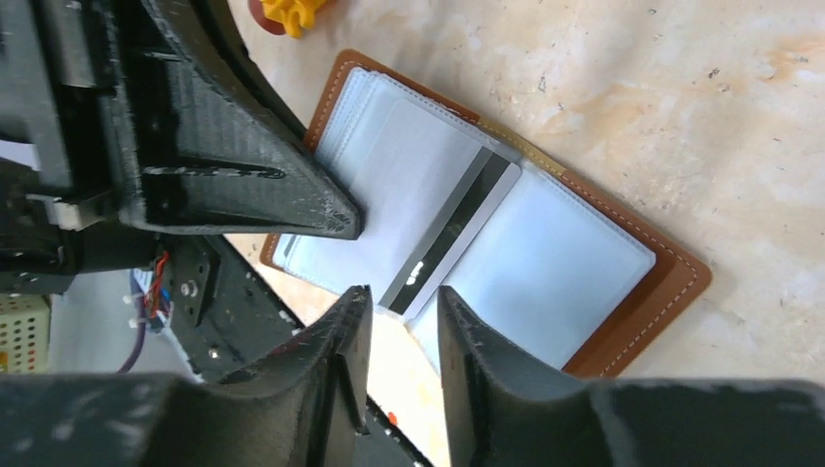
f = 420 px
(1) camera to the thin grey-silver credit card at (490, 175) distance pls
In cm, please.
Solution: 16.0
(2) Let me know whether the thin grey-silver credit card at (490, 175) exceeds 3.2cm in width. Return a boolean.
Solution: False
(3) Report the longest visible dimension of the thin grey-silver credit card at (490, 175). In cm, please.
Solution: 8.2
